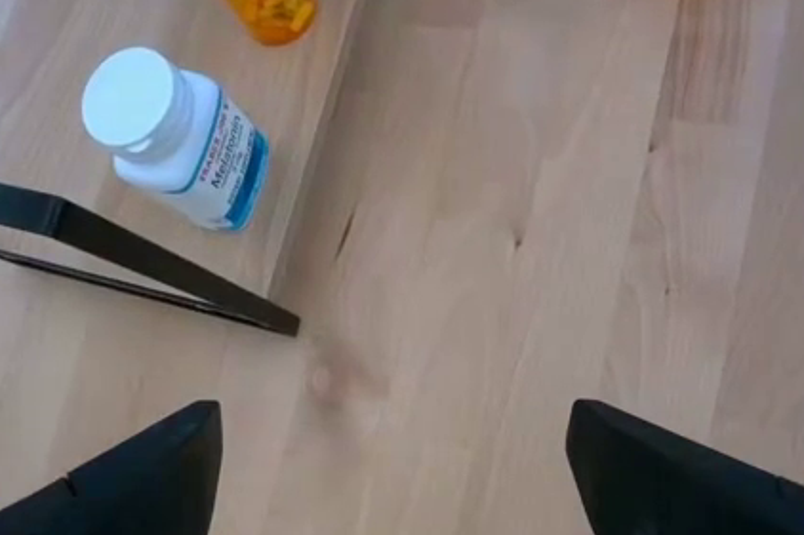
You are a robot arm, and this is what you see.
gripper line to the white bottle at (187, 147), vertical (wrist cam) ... 4 centimetres up
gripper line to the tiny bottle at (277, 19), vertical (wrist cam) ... 9 centimetres up
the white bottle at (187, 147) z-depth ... 24 centimetres
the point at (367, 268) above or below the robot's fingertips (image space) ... above
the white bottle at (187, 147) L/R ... left
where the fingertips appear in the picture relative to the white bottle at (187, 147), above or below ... below
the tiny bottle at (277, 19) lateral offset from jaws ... 4 centimetres to the left
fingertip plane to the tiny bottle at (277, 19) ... 23 centimetres
